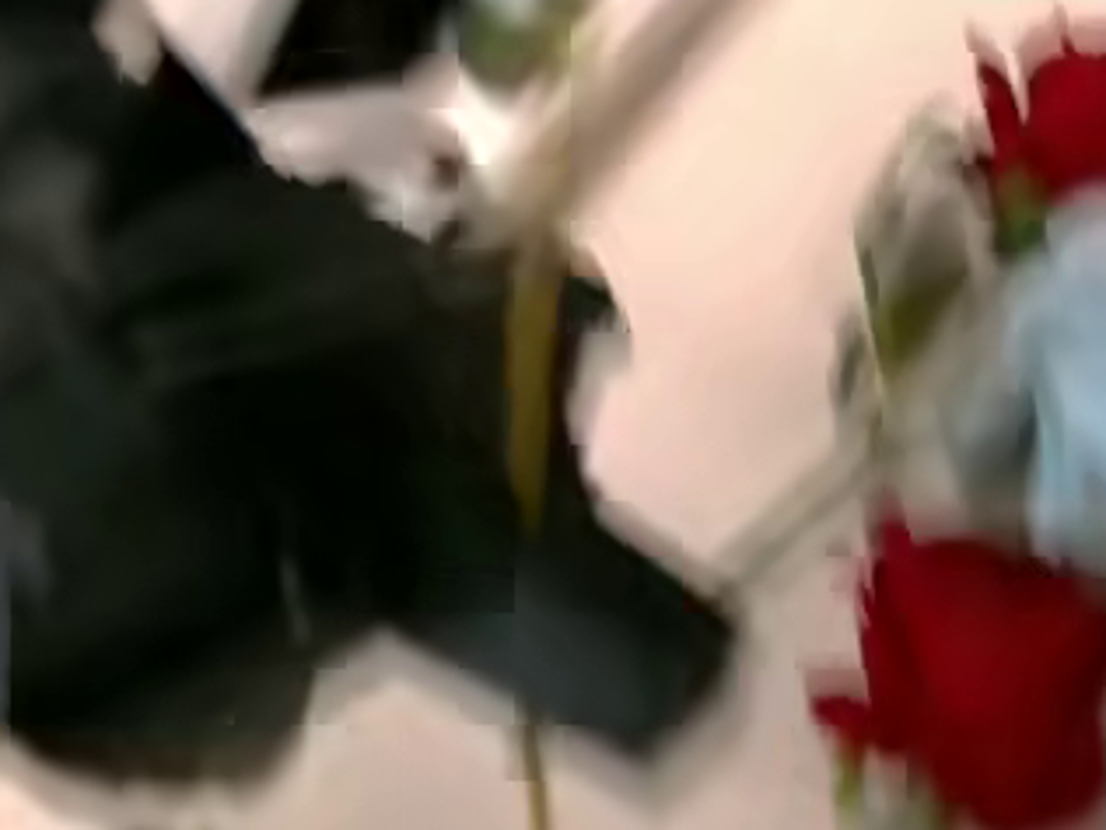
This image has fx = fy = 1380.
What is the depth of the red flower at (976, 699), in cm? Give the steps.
Actual size ~ 6.5 cm
Edges: (938, 799), (1032, 557)
Size in the image = sqrt((1032 - 938)**2 + (799 - 557)**2) = 260 px
Depth = focal length * actual size / size in the image = 1380 * 6.5 / 260 = 34.5 cm
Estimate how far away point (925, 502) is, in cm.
43.2
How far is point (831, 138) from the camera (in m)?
0.53
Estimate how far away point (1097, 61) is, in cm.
40.0
